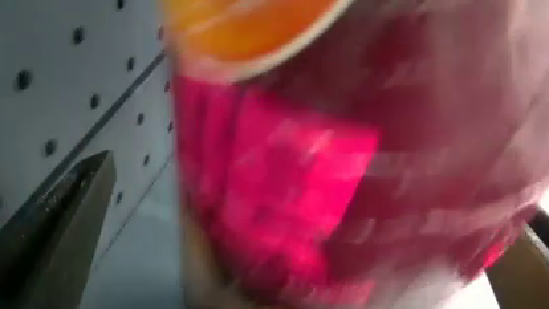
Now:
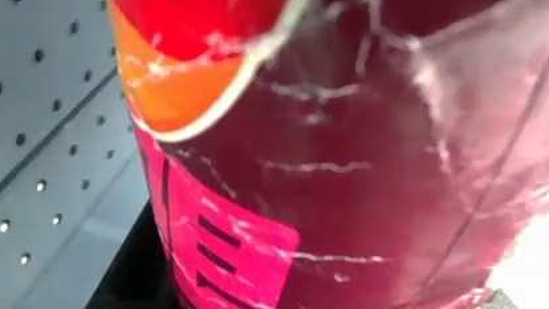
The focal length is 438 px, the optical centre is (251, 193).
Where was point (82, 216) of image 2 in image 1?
[141, 195]
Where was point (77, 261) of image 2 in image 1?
[140, 246]
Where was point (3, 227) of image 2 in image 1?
hidden
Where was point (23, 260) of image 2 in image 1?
hidden
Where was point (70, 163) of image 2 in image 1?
[133, 134]
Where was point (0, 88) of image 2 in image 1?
[77, 36]
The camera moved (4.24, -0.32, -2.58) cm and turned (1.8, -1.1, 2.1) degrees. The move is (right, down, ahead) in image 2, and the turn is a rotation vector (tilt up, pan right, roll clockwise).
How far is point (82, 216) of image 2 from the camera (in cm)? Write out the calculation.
In image 1: (141, 195)
Lens distortion: small
With the camera's turn undone = (141, 195) rotated by (-1.8, 1.1, -2.1) degrees = (150, 213)
Disparity in x = 150 - 82 = 68 px
Pixels from centre = 150 - 251 = -101 px
Depth = (focal length · move right - pixels from centre · move ahead) / disparity = (438 · 4.24 - (-101) · (-2.58)) / 68 = (1857.12 - 260.58) / 68 = 1596.54 / 68 = 23.5 cm
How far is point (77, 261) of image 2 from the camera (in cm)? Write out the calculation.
In image 1: (140, 246)
Lens distortion: small
With the camera's turn undone = (140, 246) rotated by (-1.8, 1.1, -2.1) degrees = (151, 264)
Disparity in x = 151 - 77 = 74 px
Pixels from centre = 151 - 251 = -100 px
Depth = (focal length · move right - pixels from centre · move ahead) / disparity = (438 · 4.24 - (-100) · (-2.58)) / 74 = (1857.12 - 258) / 74 = 1599.12 / 74 = 21.6 cm
